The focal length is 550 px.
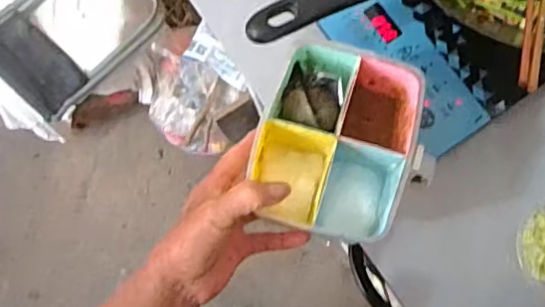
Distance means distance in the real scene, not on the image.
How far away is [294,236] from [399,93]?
0.486 ft

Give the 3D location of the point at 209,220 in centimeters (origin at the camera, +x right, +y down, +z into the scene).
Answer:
(-4.0, 4.4, 37.8)

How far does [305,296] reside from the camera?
1.279 m

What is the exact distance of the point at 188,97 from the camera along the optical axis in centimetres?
121.9

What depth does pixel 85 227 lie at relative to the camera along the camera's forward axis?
1332 millimetres

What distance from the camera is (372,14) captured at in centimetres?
56.3

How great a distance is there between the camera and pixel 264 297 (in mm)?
1268

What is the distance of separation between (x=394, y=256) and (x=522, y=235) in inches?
4.94

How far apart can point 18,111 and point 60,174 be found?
19.3cm

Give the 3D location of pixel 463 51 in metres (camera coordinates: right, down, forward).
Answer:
(0.196, -0.104, 0.543)

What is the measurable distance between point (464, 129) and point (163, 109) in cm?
83.5

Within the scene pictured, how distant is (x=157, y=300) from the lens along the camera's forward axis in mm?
376

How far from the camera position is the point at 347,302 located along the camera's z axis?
1.272 meters

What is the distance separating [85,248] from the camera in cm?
132.3

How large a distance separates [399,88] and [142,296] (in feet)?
0.841

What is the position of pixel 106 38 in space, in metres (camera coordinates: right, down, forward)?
(-0.328, -0.234, 1.166)

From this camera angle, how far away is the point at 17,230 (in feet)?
4.360
